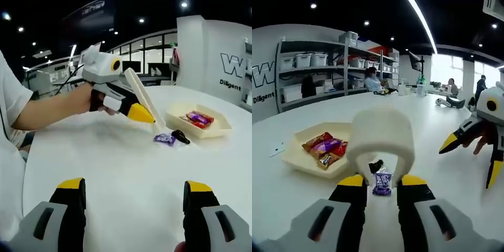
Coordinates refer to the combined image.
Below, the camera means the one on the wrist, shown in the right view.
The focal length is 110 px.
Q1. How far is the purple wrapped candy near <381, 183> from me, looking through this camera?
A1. around 15.4 cm

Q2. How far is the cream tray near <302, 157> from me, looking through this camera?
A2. around 19.7 cm

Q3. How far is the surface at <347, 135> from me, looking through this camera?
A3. around 30.4 cm

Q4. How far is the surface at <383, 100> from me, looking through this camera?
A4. around 83.2 cm

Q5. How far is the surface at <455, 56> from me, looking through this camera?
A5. around 356.0 cm

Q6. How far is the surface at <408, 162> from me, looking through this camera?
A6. around 6.1 cm

